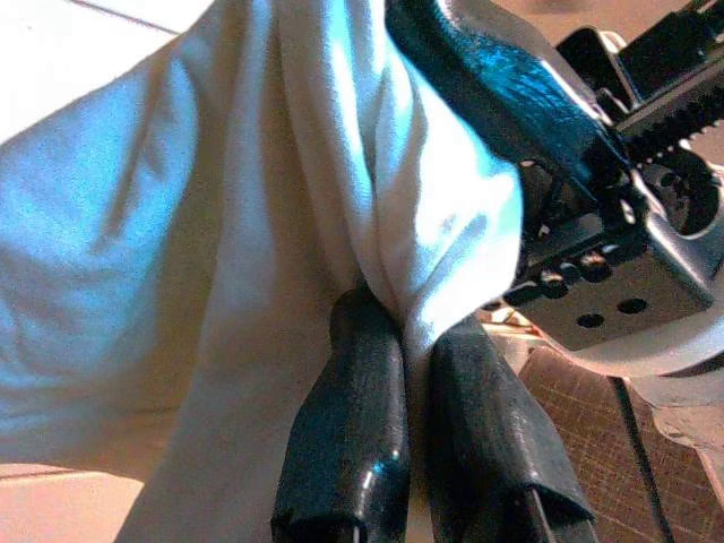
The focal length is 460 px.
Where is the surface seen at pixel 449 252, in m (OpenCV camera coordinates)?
(0.013, -0.003, 0.075)

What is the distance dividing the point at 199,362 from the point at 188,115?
58 mm

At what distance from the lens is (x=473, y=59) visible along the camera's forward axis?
3.12 inches

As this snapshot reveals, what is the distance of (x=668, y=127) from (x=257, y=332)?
0.310 feet

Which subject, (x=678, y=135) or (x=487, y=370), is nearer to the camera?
(x=487, y=370)

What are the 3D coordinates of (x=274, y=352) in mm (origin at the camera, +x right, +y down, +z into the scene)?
(-22, 19, 107)

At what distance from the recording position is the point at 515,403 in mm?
62

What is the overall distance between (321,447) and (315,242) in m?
0.045

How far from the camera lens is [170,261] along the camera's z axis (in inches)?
4.49

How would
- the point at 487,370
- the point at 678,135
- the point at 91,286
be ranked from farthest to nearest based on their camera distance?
the point at 91,286 → the point at 678,135 → the point at 487,370

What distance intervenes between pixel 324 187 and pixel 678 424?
15.3 centimetres

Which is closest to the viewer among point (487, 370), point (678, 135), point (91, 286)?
point (487, 370)

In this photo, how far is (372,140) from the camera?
7.8 cm

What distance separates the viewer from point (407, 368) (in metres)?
0.072

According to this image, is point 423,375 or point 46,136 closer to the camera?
point 423,375

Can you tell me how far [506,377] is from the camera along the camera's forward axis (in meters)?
0.065

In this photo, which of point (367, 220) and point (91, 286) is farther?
point (91, 286)

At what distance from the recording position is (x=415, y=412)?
0.073 meters

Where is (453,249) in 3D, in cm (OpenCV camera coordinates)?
(1.4, -0.4, 7.5)

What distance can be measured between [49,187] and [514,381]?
0.350ft

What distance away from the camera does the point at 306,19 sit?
77mm

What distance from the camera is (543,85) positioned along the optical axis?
0.081 meters

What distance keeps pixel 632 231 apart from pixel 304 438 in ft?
0.234
